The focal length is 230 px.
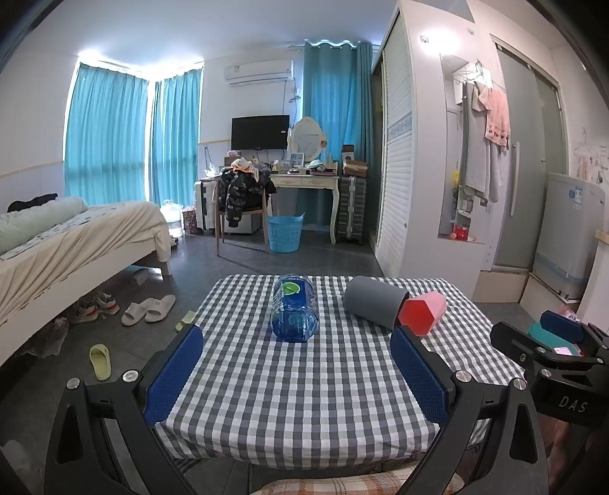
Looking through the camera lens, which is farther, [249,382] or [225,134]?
[225,134]

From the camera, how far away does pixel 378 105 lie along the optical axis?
6.977 ft

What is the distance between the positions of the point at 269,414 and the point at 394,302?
0.798 ft

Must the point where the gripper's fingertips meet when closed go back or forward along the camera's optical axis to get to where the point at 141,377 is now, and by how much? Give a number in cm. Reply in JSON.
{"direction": "back", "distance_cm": 6.7}

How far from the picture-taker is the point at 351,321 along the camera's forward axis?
1.272 feet

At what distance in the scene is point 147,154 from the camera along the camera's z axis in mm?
2824

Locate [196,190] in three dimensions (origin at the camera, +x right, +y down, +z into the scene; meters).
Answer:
(-1.187, -0.829, 2.550)

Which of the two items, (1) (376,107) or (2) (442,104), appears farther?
(1) (376,107)

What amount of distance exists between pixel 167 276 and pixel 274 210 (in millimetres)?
1598

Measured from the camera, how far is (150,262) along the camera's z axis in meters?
1.530

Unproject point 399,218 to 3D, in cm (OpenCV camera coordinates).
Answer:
(67.0, -27.2, 140.5)

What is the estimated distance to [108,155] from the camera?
2124 mm

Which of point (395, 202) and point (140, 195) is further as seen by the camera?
point (140, 195)

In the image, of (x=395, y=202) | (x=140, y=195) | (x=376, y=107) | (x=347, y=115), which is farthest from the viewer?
(x=140, y=195)

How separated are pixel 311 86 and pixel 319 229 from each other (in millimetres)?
1797

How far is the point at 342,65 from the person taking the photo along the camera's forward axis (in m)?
2.053

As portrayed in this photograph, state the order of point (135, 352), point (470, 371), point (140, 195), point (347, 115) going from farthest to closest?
1. point (140, 195)
2. point (347, 115)
3. point (135, 352)
4. point (470, 371)

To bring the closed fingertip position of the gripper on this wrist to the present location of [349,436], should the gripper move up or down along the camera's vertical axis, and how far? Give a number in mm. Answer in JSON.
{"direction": "down", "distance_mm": 149}

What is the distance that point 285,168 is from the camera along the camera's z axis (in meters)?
2.450

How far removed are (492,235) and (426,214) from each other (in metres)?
0.574

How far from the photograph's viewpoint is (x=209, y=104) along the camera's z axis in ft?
8.217

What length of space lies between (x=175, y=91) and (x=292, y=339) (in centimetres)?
390.3

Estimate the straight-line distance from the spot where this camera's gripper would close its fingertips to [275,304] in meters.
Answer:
0.223

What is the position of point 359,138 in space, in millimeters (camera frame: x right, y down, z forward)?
(733, -1401, 2381)

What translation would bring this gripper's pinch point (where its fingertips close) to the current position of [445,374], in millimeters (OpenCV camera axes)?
(55, 7, -65)

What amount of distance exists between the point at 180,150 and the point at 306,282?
3.439 meters

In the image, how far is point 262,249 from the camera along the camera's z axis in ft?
7.429
